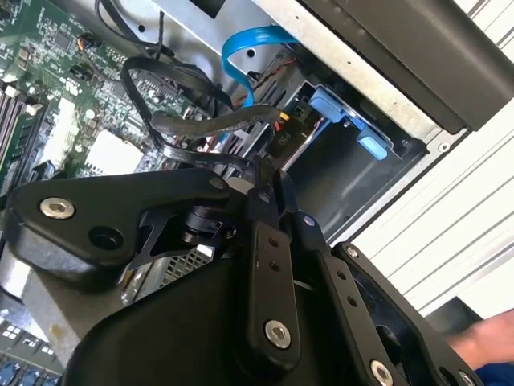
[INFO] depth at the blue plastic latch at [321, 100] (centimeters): 15.1
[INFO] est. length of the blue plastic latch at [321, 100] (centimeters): 1.8
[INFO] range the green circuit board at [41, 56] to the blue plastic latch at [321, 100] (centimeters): 27.2
